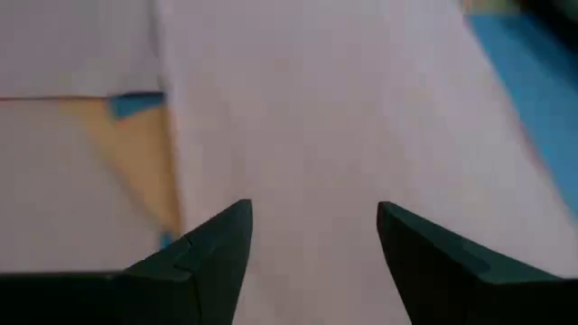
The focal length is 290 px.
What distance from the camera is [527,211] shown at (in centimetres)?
18.3

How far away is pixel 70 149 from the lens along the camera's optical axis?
177 millimetres

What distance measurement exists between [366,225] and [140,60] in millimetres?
186

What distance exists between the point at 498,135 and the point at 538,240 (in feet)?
0.234

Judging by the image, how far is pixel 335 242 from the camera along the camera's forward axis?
167mm

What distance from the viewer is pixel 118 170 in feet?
0.571

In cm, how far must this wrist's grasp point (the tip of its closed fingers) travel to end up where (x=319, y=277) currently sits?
6.8

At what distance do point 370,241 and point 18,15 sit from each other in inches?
11.35

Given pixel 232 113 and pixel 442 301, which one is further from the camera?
pixel 232 113

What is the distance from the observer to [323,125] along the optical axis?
19.3 centimetres

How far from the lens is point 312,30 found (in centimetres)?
22.0

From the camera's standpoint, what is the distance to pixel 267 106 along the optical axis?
195 millimetres

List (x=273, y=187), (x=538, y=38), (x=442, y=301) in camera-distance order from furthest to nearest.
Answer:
(x=538, y=38), (x=273, y=187), (x=442, y=301)

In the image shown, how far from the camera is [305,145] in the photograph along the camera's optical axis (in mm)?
187

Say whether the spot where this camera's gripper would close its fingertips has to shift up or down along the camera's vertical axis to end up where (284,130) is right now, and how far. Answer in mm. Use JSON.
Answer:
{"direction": "up", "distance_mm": 40}

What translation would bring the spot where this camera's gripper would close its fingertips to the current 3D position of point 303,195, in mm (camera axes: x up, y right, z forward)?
(0, -3, 66)

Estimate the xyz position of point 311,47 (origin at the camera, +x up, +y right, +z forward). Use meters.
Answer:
(0.086, 0.015, 0.215)

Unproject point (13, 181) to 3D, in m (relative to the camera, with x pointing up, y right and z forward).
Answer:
(-0.010, -0.161, 0.168)

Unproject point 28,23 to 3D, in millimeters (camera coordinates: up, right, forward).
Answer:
(100, -187, 208)

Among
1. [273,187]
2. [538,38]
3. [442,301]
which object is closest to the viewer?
[442,301]

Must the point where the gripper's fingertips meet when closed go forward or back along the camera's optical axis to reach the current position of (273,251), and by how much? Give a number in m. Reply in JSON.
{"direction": "forward", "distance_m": 0.054}

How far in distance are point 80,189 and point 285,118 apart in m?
0.129

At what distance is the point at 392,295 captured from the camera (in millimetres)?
160

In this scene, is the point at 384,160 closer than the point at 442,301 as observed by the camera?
No

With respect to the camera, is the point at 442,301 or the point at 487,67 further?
the point at 487,67

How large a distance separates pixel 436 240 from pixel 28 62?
0.865 feet

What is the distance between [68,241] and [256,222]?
0.336ft
